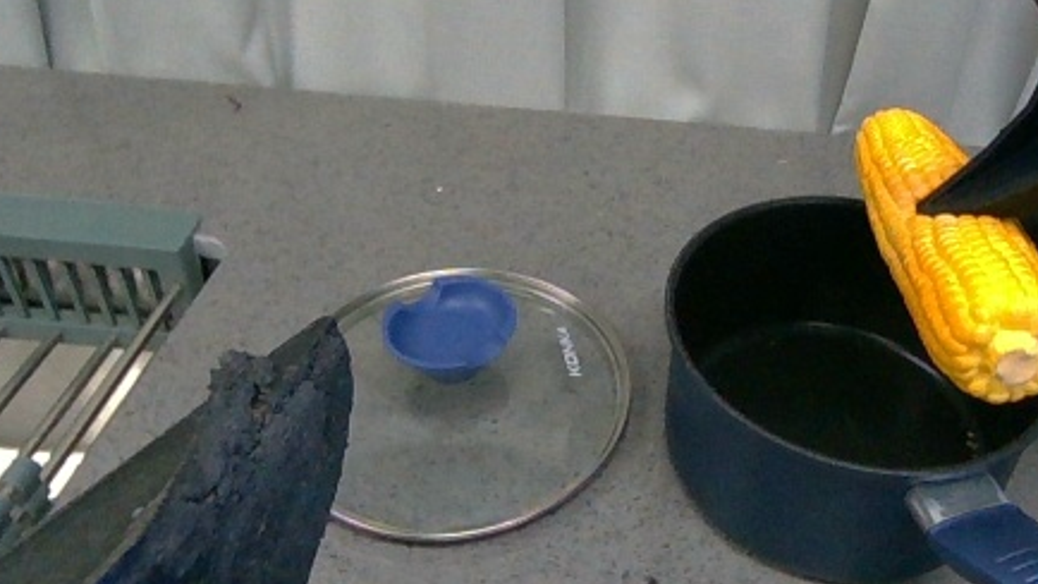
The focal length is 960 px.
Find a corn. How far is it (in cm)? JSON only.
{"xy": [991, 309], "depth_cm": 30.8}
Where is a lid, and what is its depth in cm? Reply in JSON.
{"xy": [458, 475], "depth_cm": 43.6}
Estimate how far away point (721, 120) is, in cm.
72.0
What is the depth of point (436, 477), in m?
0.433
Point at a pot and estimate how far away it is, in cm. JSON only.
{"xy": [761, 307], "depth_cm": 50.8}
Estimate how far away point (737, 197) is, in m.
0.641
